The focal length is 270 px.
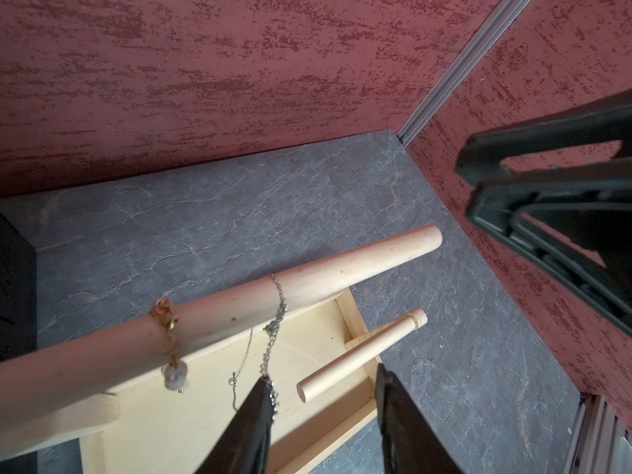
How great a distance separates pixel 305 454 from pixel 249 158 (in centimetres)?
40.4

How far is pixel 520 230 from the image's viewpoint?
86 mm

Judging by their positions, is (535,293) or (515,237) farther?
(535,293)

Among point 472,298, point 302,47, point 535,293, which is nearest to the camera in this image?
point 302,47

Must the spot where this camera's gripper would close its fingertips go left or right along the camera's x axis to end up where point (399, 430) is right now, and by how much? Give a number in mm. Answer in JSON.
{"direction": "right", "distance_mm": 18}

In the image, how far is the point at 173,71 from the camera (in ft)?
0.985

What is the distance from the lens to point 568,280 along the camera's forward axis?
88 mm

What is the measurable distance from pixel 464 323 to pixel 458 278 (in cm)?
9.2

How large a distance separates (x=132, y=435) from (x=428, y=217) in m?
0.593

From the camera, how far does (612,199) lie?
0.071 meters

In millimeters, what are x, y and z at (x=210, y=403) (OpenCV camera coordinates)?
(-113, 168, 294)

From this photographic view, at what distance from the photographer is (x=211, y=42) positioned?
29.3cm

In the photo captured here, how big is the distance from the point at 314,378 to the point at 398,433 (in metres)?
0.150

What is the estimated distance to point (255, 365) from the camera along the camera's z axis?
328 mm

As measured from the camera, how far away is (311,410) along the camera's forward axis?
32.9cm

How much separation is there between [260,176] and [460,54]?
0.510m

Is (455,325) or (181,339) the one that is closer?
(181,339)

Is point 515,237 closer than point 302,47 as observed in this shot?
Yes

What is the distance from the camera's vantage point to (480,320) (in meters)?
0.521

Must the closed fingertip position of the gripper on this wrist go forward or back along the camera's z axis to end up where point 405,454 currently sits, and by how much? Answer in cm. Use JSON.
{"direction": "back", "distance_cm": 3.0}

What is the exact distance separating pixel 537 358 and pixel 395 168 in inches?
19.17

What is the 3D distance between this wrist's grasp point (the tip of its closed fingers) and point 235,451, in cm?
3.9

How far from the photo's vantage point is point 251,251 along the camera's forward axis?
1.294 feet

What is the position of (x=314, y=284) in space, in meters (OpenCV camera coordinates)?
(0.000, 0.021, 0.129)

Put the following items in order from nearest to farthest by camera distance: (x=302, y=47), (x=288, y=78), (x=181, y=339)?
(x=181, y=339), (x=302, y=47), (x=288, y=78)

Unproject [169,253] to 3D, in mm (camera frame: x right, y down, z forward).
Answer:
(-186, 20, 348)

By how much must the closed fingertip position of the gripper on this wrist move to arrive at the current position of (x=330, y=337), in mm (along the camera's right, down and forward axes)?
(18, 85, 285)
